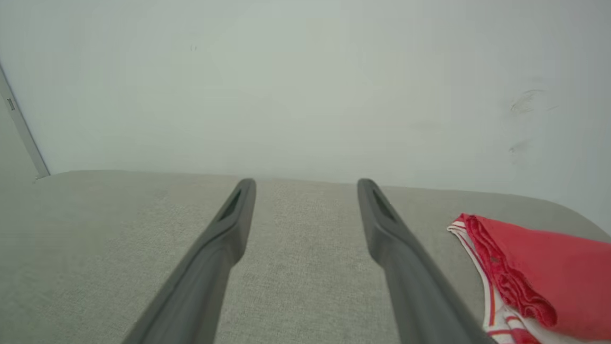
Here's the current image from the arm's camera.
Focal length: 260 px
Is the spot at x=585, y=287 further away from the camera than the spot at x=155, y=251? No.
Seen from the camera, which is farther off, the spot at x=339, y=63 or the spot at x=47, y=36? The spot at x=47, y=36.
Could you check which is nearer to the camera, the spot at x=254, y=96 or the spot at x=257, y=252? The spot at x=257, y=252.
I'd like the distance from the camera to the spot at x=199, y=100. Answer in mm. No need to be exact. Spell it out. Six hundred seventy-three millimetres.
